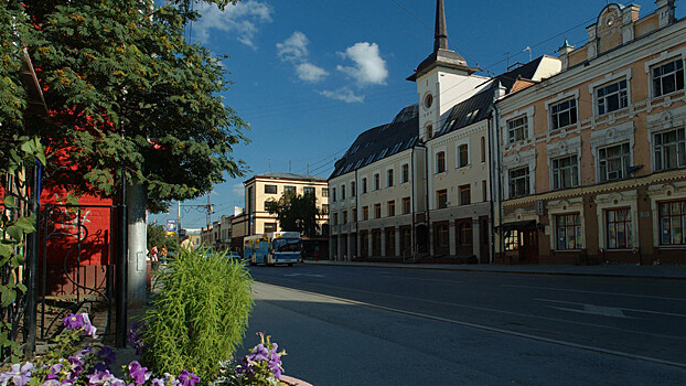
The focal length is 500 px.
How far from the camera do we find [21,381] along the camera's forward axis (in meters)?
3.25

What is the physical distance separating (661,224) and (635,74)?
24.0 feet

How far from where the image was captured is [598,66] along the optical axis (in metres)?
26.3

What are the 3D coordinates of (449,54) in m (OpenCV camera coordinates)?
(8.86, -11.52, 41.78)

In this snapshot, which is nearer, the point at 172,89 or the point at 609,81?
the point at 172,89

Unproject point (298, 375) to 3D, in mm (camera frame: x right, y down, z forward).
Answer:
(-483, 1972, 5422)

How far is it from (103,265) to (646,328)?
40.4 ft

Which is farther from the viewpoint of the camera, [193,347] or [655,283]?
[655,283]

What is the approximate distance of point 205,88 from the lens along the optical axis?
1050 cm

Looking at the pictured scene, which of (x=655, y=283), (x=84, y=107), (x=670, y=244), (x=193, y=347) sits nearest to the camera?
(x=193, y=347)

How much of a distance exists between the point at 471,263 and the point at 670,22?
726 inches

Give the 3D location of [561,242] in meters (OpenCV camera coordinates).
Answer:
(12.38, 2.78, 28.38)

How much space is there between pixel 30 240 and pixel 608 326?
897 cm

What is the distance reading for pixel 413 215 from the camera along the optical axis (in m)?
43.5

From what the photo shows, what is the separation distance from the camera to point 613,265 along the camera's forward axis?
24.4 m

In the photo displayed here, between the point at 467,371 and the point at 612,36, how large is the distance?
26.1 meters

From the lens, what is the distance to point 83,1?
8961 mm

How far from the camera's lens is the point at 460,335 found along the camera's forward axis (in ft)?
25.7

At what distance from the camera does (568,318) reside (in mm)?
10000

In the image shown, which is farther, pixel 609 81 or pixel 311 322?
pixel 609 81

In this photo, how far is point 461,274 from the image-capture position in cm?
2581

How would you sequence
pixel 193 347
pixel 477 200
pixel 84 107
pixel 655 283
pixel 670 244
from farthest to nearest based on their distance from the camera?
pixel 477 200 > pixel 670 244 > pixel 655 283 > pixel 84 107 > pixel 193 347

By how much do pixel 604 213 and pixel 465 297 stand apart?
50.7 ft
